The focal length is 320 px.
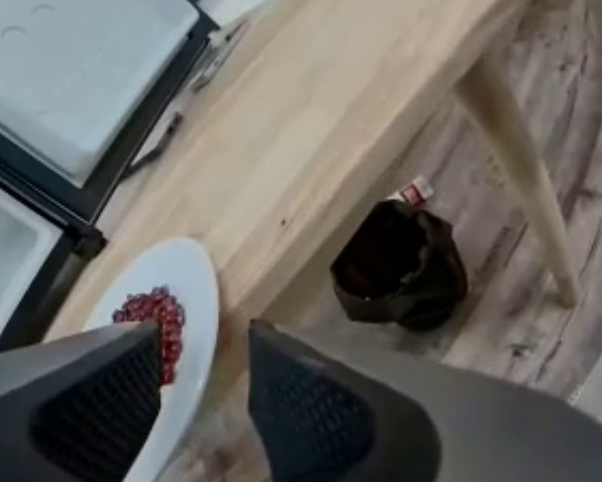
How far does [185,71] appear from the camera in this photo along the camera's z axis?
16.35 inches

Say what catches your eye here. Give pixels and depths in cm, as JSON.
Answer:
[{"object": "dark bag", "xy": [399, 264], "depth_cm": 82.8}]

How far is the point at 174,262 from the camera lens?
15.9 centimetres

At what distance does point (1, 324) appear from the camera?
25.8 centimetres

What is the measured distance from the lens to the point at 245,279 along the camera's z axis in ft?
0.47

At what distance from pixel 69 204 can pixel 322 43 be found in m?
0.28

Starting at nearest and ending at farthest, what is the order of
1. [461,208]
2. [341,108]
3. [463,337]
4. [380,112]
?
[380,112], [341,108], [463,337], [461,208]

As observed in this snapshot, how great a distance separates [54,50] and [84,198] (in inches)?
7.74

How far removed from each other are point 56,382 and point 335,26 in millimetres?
269

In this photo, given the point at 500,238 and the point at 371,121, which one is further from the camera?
the point at 500,238

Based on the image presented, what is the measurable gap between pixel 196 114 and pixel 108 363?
349 mm

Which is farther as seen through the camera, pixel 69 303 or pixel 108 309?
pixel 69 303

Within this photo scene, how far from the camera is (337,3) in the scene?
9.57 inches

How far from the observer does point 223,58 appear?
0.42 m

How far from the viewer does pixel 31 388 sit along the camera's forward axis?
0.178 feet

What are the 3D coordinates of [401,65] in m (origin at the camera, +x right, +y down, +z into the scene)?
(0.053, -0.081, 0.145)

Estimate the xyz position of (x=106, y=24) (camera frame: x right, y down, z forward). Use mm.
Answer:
(-255, -291, 319)

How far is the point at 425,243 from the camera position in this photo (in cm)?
64.5
